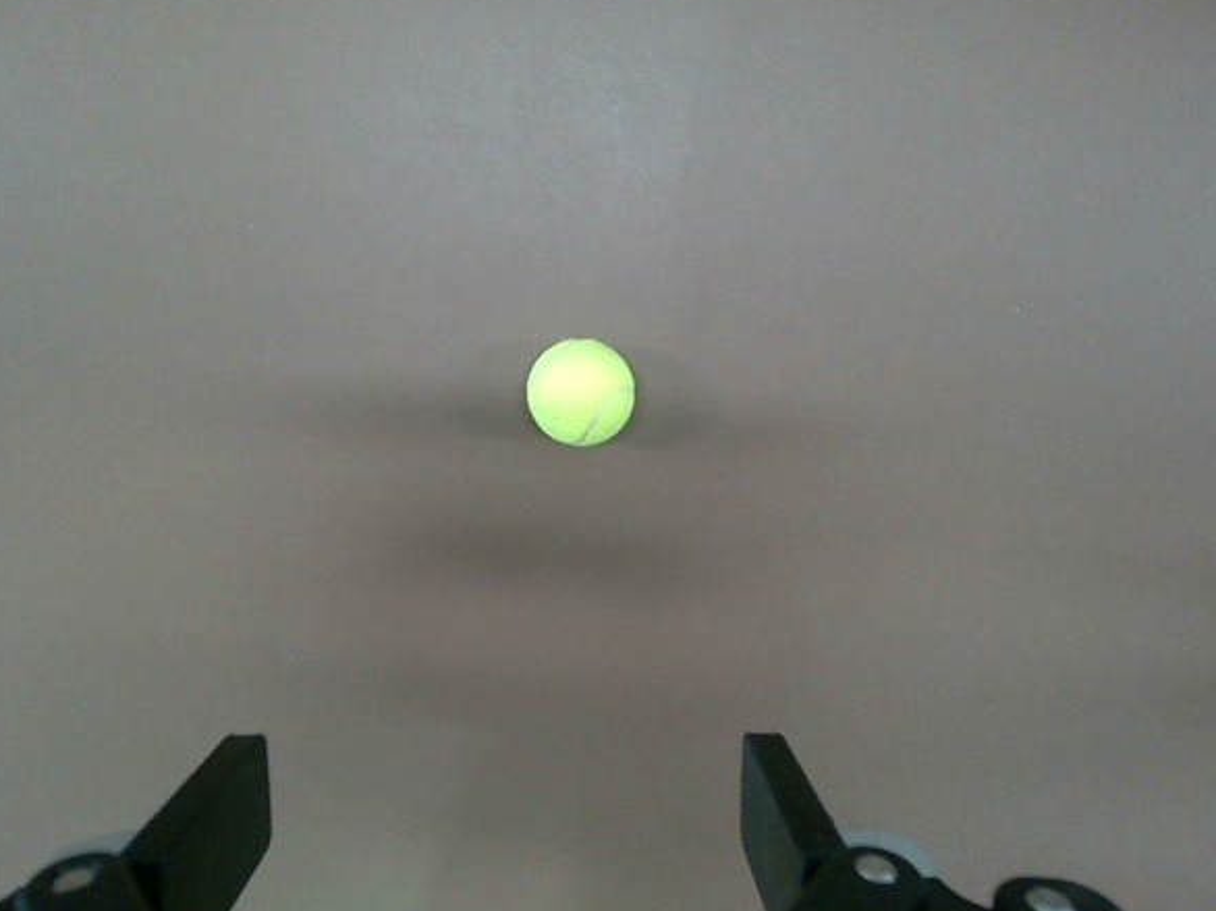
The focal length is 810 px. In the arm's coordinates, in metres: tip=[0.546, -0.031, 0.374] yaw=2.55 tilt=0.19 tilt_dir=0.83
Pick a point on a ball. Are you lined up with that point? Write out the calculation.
Ball: at (577, 391)
Spot straight below the gripper: (555, 399)
Gap right in the image ≈ 0.013 m
Gap up in the image ≈ 0.005 m
Image right, in the arm's axes = (cos(yaw), sin(yaw)) = (cos(2.55), sin(2.55)) = (-0.830, 0.558)
Image up, in the arm's axes = (-sin(yaw), cos(yaw)) = (-0.558, -0.830)
Move = gap right × image right + gap up × image up = 0.013 × (-0.830, 0.558) + 0.005 × (-0.558, -0.830) = (-0.014, 0.003) m
New position = tip + move = (0.546, -0.031) + (-0.014, 0.003) = (0.532, -0.028) m
Length of the move = √((-0.014)² + 0.003²) = 0.014 m
Lined up (within 0.02 m)? 0.014 < 0.02, so yes
